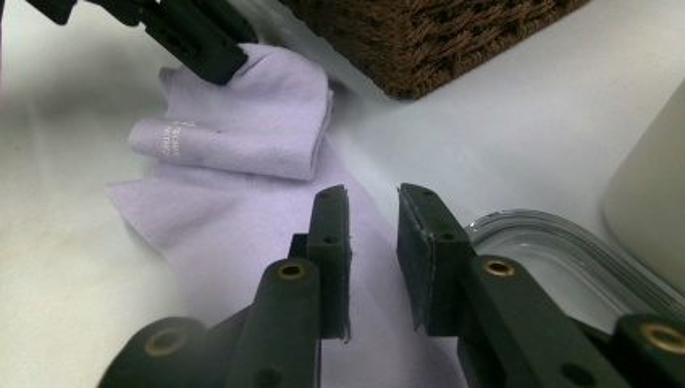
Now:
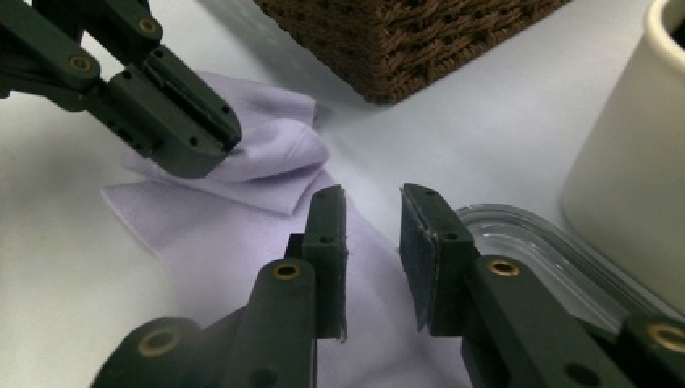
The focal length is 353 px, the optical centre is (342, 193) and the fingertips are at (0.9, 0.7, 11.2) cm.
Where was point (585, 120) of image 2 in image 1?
[626, 120]
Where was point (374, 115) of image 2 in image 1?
[395, 111]
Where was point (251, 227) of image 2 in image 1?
[262, 224]
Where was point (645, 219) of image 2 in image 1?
out of view
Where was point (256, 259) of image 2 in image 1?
[266, 258]
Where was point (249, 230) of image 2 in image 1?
[260, 227]
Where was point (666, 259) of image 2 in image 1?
out of view
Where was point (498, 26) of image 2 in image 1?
[530, 17]
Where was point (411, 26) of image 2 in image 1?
[439, 15]
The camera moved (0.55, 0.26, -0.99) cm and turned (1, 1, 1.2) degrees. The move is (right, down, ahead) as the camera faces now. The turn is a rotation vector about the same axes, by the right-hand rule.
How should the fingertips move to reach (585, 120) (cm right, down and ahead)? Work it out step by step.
Same point in image 1: (626, 120)
Lens distortion: small
With the camera's turn undone = (626, 120) rotated by (-1, -1, -1.2) degrees = (614, 122)
Parallax in x = 614 - 585 = 29 px
Pixels from centre = 614 - 342 = 272 px
Depth = (focal length * move right - pixels from centre * move ahead) / parallax = (353 * 0.55 - 272 * (-0.99)) / 29 = (194.15 - (-269.28)) / 29 = 463.43 / 29 = 16.0 cm
Right of the camera ≈ 11.2 cm
Down from the camera ≈ -3.3 cm
Offset = (right, down, depth) - fingertips = (11.2, -3.3, 16.0) - (0.9, 0.7, 11.2) = (10.3, -4.0, 4.8) cm
Would the fingertips close on that exact spot? no
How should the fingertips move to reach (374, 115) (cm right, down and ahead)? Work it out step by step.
Same point in image 1: (395, 111)
Lens distortion: small
With the camera's turn undone = (395, 111) rotated by (-1, -1, -1.2) degrees = (387, 117)
Parallax in x = 387 - 374 = 13 px
Pixels from centre = 387 - 342 = 45 px
Depth = (focal length * move right - pixels from centre * move ahead) / parallax = (353 * 0.55 - 45 * (-0.99)) / 13 = (194.15 - (-44.55)) / 13 = 238.7 / 13 = 18.4 cm
Right of the camera = (x - centre x) * depth / focal length = (374 - 342) * 18.4 / 353 = 1.7 cm
Down from the camera = (y - centre y) * depth / focal length = (115 - 193) * 18.4 / 353 = -4.1 cm
Offset = (right, down, depth) - fingertips = (1.7, -4.1, 18.4) - (0.9, 0.7, 11.2) = (0.8, -4.8, 7.2) cm
Would the fingertips close on that exact spot? no
